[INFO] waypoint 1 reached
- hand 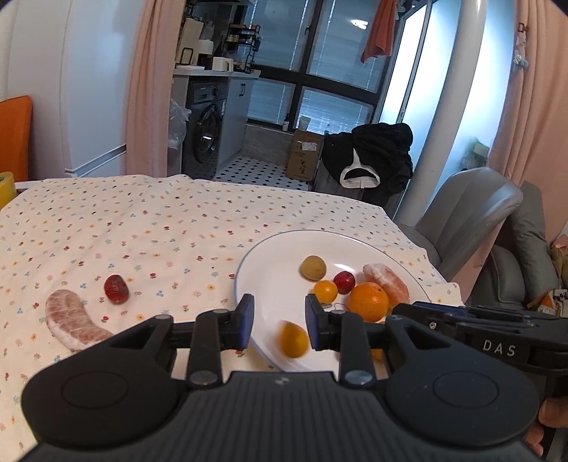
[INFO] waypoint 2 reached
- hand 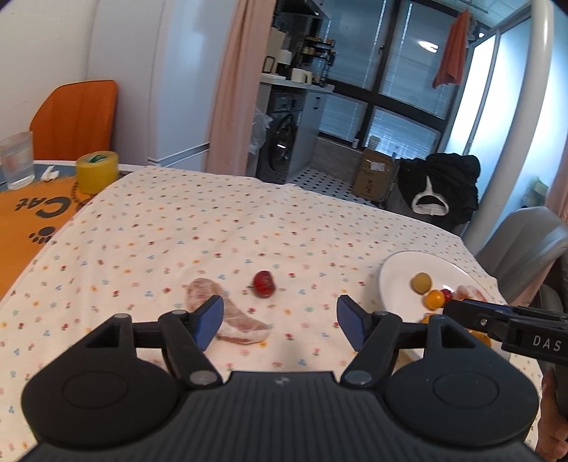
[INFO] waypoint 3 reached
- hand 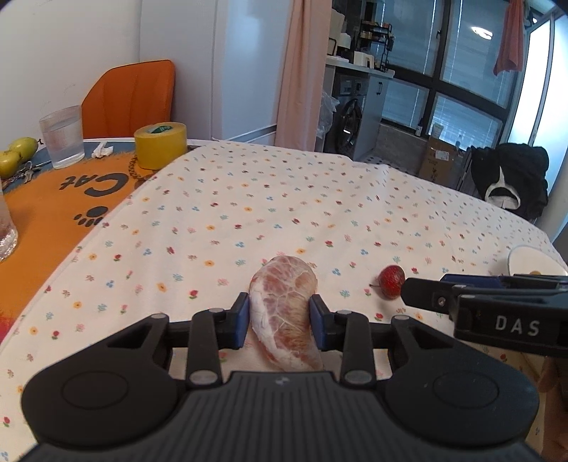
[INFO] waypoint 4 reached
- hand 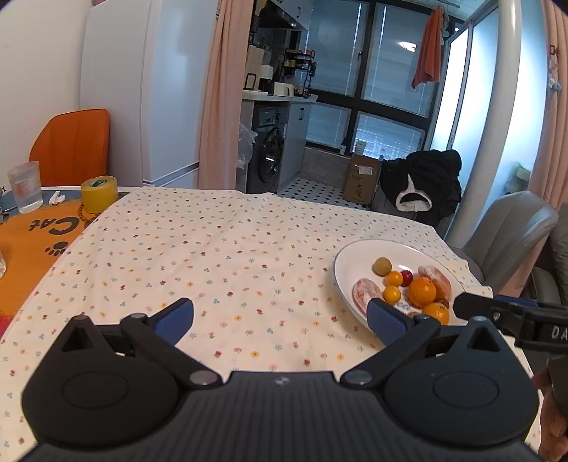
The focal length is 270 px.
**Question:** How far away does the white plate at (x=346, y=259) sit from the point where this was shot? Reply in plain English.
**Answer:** Relative to the camera, the white plate at (x=346, y=259) sits at a depth of 14.0 in.

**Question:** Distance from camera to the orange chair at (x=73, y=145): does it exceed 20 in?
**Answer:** yep

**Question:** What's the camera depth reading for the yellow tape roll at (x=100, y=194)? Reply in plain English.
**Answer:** The yellow tape roll at (x=100, y=194) has a depth from the camera of 16.1 in.

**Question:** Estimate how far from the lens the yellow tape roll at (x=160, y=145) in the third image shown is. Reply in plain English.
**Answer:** The depth of the yellow tape roll at (x=160, y=145) in the third image shown is 12.7 in.

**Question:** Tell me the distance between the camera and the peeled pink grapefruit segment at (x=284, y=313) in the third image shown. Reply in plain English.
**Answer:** Along the camera's viewing axis, the peeled pink grapefruit segment at (x=284, y=313) in the third image shown is 5.4 in out.

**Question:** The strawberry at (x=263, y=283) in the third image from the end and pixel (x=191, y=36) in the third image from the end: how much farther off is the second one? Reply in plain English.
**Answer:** The offset in depth of pixel (x=191, y=36) in the third image from the end relative to the strawberry at (x=263, y=283) in the third image from the end is 17.2 in.

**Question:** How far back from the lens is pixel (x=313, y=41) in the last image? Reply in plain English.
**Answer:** The camera is separated from pixel (x=313, y=41) in the last image by 91.7 in.

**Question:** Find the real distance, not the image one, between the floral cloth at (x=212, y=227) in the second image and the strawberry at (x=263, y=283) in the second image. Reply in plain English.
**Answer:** As the crow flies, the floral cloth at (x=212, y=227) in the second image to the strawberry at (x=263, y=283) in the second image is 5.1 in.

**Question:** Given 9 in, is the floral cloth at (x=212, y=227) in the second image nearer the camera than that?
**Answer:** nope

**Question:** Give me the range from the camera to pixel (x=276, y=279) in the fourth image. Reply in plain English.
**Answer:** Along the camera's viewing axis, pixel (x=276, y=279) in the fourth image is 13.7 in out.

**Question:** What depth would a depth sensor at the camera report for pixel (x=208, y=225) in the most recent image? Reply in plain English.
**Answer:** Pixel (x=208, y=225) in the most recent image lies at roughly 17.3 in from the camera.

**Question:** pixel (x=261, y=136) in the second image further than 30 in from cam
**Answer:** yep

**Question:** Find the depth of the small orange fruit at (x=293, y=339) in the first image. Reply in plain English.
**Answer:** From the lens, the small orange fruit at (x=293, y=339) in the first image is about 8.0 in away.

